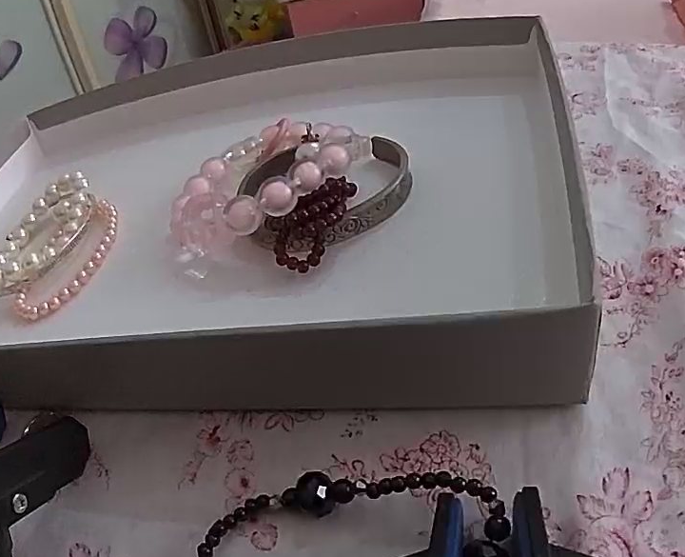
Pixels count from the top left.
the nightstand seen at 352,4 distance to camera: 68.7in
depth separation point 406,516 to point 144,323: 3.0in
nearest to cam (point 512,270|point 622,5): point 512,270
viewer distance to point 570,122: 6.7in
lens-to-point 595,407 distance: 5.2in
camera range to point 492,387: 5.2in
